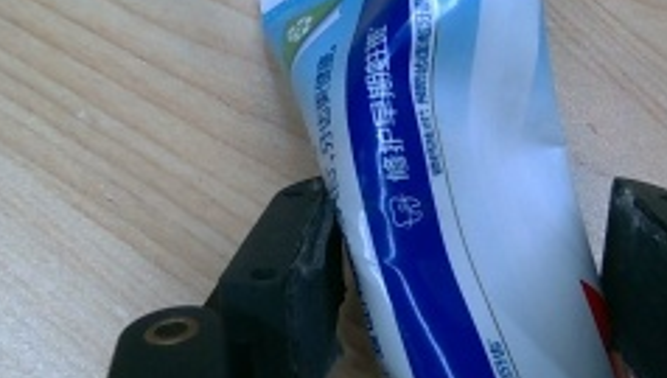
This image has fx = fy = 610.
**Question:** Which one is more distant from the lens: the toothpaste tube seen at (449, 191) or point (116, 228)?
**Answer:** point (116, 228)

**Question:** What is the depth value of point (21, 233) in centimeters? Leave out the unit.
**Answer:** 11.9

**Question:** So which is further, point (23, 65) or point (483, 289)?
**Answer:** point (23, 65)

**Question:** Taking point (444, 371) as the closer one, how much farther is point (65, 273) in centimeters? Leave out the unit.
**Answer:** 3.4

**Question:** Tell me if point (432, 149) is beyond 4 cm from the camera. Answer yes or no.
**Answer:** Yes.

